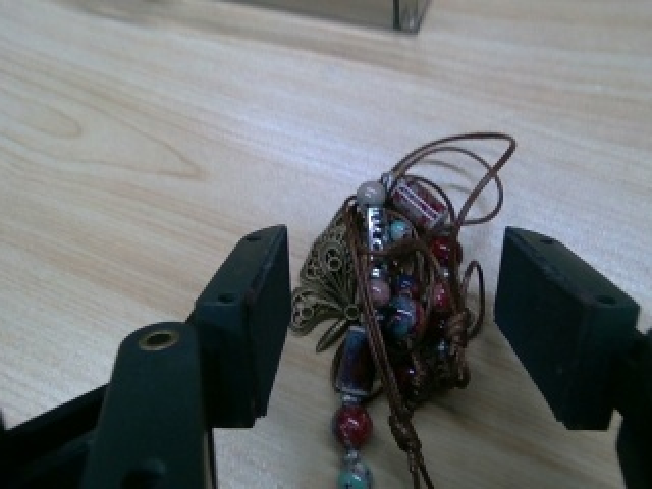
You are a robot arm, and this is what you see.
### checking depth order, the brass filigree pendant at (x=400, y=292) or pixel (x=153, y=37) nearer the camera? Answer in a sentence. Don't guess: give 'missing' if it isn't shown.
The nearer to the camera, of the brass filigree pendant at (x=400, y=292) and pixel (x=153, y=37), is the brass filigree pendant at (x=400, y=292).

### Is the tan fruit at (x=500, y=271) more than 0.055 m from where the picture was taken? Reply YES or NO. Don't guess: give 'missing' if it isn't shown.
missing

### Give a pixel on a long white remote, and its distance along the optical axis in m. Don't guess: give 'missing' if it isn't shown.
missing

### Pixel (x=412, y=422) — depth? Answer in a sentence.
The z-distance from the camera to pixel (x=412, y=422) is 0.106 m.

